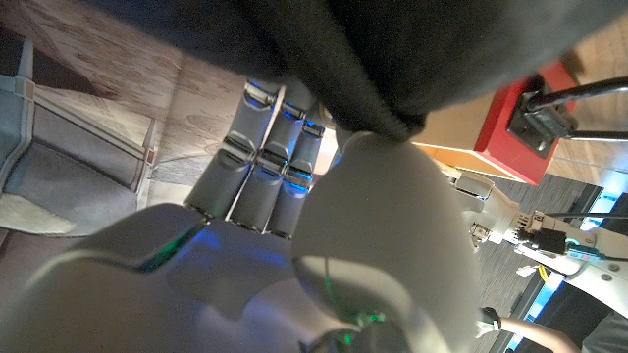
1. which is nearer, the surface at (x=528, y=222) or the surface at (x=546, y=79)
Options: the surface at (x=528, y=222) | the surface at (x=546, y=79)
the surface at (x=546, y=79)
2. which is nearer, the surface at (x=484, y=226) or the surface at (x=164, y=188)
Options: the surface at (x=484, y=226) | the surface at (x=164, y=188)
the surface at (x=484, y=226)
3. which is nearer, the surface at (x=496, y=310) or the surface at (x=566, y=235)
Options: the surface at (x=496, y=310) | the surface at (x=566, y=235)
the surface at (x=566, y=235)
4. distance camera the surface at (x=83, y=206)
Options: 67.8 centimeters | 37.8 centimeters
37.8 centimeters
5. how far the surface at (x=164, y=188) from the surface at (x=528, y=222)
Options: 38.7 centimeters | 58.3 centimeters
58.3 centimeters
